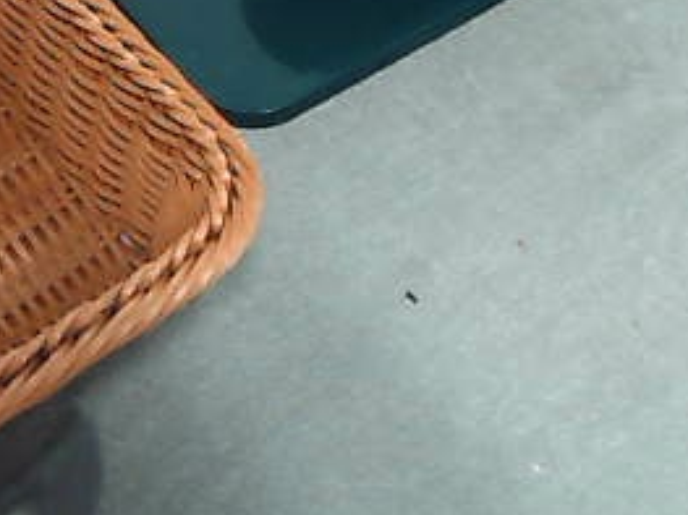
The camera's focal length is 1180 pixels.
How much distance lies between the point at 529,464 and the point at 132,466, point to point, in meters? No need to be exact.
0.12
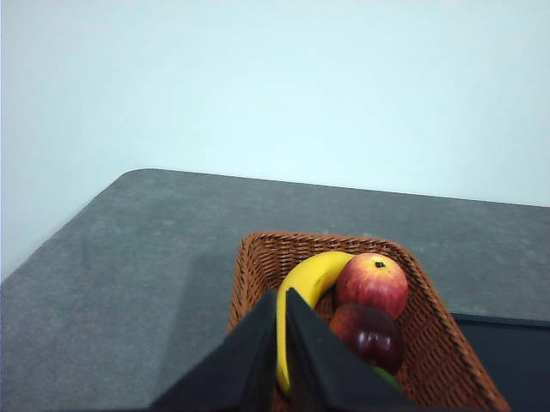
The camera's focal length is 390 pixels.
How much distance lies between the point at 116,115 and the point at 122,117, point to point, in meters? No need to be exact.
0.01
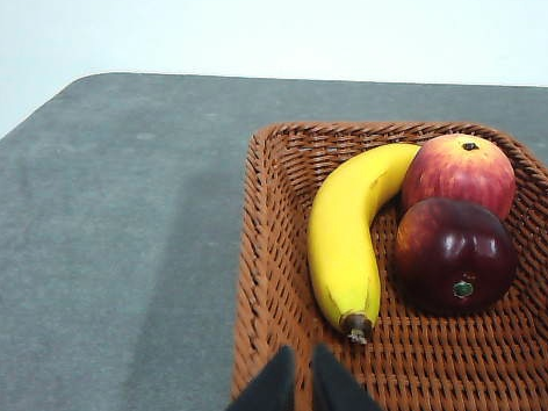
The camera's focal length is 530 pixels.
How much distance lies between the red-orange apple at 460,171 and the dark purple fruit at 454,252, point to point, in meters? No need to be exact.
0.07
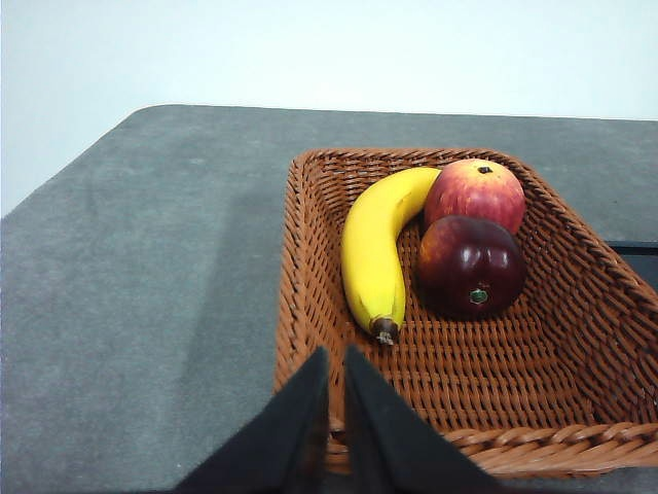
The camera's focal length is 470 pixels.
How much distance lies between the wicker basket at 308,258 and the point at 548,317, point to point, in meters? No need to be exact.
0.16
